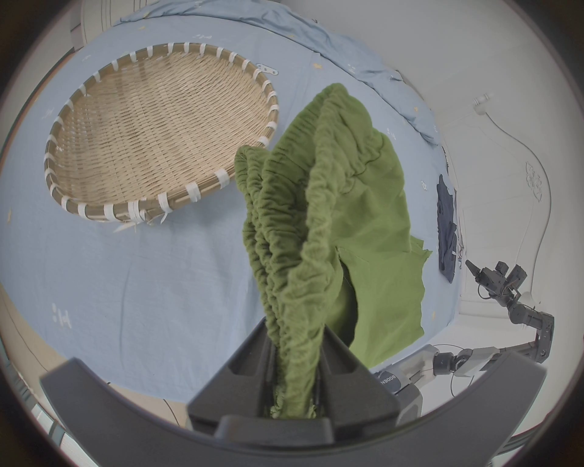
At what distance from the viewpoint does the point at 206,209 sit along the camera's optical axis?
0.580 ft

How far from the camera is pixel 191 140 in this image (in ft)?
0.573

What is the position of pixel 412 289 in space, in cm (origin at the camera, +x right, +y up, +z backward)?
(30.0, -14.0, -32.3)

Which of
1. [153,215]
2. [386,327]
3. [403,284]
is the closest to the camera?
[153,215]

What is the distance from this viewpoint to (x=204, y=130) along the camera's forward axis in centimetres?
18.2

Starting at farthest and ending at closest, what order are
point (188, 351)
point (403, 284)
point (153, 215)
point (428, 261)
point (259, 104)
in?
1. point (428, 261)
2. point (403, 284)
3. point (259, 104)
4. point (188, 351)
5. point (153, 215)

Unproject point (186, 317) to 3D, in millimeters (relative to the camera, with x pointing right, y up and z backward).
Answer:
(-125, -100, -153)

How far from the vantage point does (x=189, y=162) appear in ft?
0.557

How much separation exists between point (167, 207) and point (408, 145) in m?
0.703

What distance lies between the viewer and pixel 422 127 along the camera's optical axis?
53.0 cm

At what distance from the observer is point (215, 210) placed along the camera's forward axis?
0.594ft

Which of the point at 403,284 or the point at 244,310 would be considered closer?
the point at 244,310

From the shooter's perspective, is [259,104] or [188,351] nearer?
[188,351]

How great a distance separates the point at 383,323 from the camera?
0.250m

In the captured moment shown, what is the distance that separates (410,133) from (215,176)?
778 millimetres

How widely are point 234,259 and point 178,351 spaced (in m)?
0.142

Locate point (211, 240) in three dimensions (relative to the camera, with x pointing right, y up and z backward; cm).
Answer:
(-9.6, -0.8, -17.6)

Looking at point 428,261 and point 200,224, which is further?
point 428,261

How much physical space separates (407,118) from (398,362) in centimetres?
93.1

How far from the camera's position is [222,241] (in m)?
0.181

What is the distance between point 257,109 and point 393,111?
2.059ft

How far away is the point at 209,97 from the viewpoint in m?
0.181

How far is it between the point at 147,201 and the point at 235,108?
7.49 inches
